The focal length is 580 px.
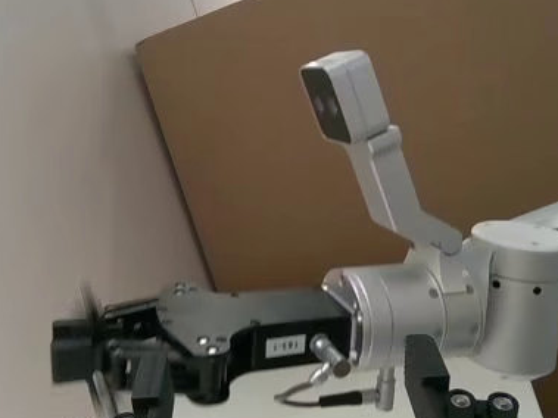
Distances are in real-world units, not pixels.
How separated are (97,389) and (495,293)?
0.226 m

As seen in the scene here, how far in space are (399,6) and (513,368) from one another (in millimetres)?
669

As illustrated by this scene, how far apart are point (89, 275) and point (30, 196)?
138mm

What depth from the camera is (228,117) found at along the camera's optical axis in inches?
39.61

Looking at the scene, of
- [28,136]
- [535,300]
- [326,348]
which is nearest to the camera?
[326,348]

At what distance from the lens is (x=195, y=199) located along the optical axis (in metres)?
1.061

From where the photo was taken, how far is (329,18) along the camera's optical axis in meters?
0.919

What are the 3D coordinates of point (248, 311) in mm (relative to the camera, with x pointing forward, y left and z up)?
(313, 17, -54)

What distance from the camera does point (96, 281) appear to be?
0.791 meters

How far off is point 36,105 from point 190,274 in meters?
0.424

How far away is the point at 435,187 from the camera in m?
0.926

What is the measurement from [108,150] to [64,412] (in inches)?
15.57

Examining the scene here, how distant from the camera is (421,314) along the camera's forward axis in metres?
0.322

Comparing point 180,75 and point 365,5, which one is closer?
point 365,5

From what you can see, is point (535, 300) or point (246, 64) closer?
point (535, 300)

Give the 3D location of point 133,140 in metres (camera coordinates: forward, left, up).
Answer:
(0.980, 0.249, 0.117)

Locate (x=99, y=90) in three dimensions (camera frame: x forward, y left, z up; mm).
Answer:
(918, 290, 191)

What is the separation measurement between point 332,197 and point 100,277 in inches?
15.60

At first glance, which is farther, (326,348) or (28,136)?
(28,136)

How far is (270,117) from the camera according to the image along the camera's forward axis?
98.4cm

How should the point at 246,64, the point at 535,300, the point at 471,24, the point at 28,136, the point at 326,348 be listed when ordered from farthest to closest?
1. the point at 246,64
2. the point at 471,24
3. the point at 28,136
4. the point at 535,300
5. the point at 326,348

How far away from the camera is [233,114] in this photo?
1003 mm

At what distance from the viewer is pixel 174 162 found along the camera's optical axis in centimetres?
106.1
